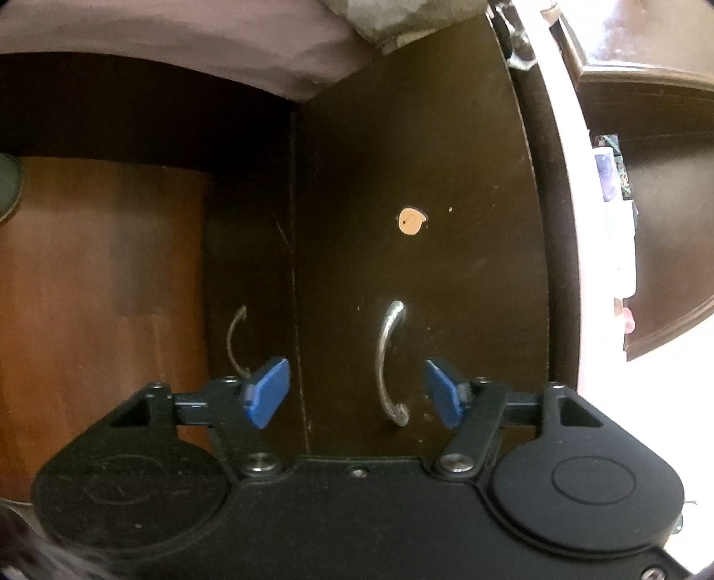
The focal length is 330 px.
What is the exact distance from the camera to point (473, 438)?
2.58 inches

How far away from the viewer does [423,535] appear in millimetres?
39

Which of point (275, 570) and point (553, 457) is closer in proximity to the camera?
point (275, 570)

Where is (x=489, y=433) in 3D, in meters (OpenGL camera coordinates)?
(0.029, -0.033, -0.067)

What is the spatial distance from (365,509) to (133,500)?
39 mm

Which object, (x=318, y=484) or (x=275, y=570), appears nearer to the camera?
(x=275, y=570)

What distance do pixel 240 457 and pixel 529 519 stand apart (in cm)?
5.4

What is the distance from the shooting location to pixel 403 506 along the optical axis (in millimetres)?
46

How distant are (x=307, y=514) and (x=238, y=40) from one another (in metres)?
0.312

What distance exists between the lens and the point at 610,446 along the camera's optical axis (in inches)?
2.00

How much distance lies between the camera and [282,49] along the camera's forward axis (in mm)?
232

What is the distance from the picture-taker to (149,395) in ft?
0.255

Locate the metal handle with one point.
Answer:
[381, 357]

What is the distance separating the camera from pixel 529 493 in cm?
4.4

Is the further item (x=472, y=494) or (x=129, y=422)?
(x=129, y=422)

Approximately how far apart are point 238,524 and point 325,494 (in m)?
0.016

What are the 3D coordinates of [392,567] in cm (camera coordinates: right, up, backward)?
(0.4, -3.7, -3.3)

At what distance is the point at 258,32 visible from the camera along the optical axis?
20.6cm
